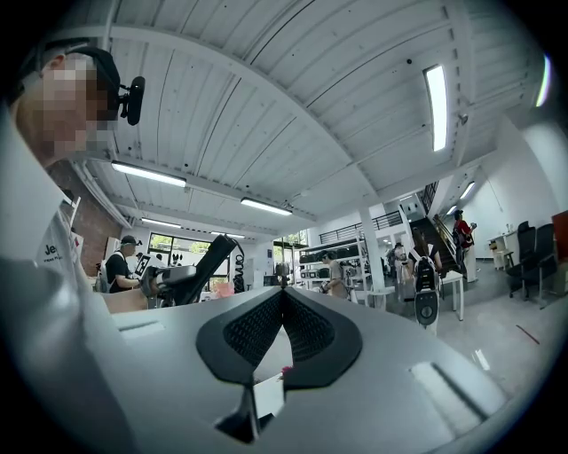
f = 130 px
Question: Measure the surface at (233, 187) to the surface at (360, 177), straight line.
Answer: 2.43 meters

Question: In this picture, how far from the camera is the surface at (223, 287)?
Answer: 4.62 meters

Question: What distance separates the surface at (233, 187) from the camera?
Answer: 2.59 meters

Question: Measure how far the surface at (214, 137) and the surface at (265, 229) are from each other.
Answer: 3.95 meters

Question: Which is closer to the camera if you compare the surface at (384, 289) and the surface at (214, 137)?
Answer: the surface at (214, 137)

Question: Let me know the depth of the surface at (277, 243).
Answer: 6.79 meters

Question: How far is the surface at (384, 289) away from the surface at (223, 287)?
Answer: 5.15 meters

